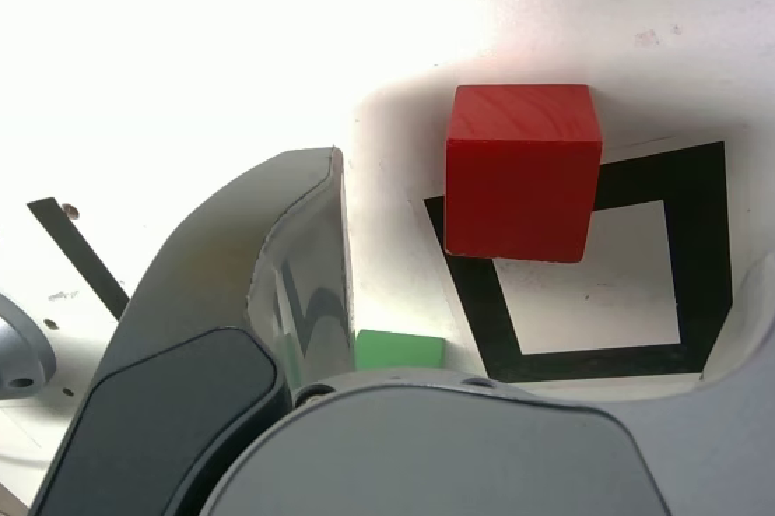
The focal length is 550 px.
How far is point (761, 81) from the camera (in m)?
0.156
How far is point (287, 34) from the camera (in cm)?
18.4
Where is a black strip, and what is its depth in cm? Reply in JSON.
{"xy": [52, 217], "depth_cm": 26.8}
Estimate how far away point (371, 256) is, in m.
0.230
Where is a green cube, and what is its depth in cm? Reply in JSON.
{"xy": [378, 348], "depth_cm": 24.6}
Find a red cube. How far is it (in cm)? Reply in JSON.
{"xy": [522, 143], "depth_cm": 14.5}
